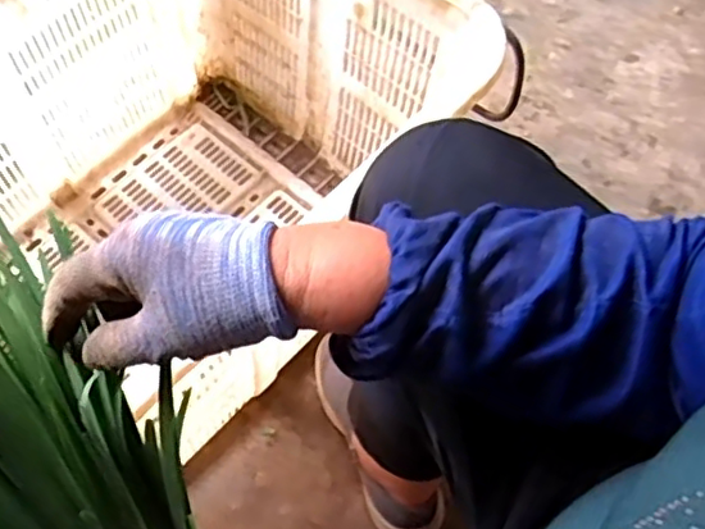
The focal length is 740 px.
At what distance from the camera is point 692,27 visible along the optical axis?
1228 mm

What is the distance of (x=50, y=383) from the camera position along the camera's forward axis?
38.9cm

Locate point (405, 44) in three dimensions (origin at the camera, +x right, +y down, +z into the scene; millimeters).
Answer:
(53, -235, 804)

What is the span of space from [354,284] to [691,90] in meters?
0.98

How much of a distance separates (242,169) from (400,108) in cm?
26.7

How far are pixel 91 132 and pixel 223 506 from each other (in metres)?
0.53

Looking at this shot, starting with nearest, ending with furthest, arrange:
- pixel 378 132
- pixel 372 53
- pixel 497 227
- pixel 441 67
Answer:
pixel 497 227
pixel 441 67
pixel 372 53
pixel 378 132

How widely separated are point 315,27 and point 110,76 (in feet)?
0.95

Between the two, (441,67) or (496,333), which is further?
(441,67)

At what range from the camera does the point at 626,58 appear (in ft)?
3.90

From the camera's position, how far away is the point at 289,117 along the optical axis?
3.445 feet

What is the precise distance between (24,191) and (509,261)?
772 mm

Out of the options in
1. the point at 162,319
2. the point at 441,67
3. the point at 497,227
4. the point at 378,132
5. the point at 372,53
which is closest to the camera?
the point at 162,319

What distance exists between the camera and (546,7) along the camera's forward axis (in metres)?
1.22

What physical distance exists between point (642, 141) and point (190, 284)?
923 millimetres

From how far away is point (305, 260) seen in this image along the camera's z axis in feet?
1.20

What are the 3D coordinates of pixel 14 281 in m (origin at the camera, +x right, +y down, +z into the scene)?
(-0.195, 0.010, 0.407)

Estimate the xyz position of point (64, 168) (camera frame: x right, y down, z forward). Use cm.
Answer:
(-39.9, -13.3, 98.3)

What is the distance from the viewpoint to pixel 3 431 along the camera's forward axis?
0.37m

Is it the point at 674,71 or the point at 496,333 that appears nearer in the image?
the point at 496,333

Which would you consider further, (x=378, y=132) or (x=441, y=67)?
(x=378, y=132)

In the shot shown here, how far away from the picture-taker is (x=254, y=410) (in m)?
0.88

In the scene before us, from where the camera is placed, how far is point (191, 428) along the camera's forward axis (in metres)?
0.86
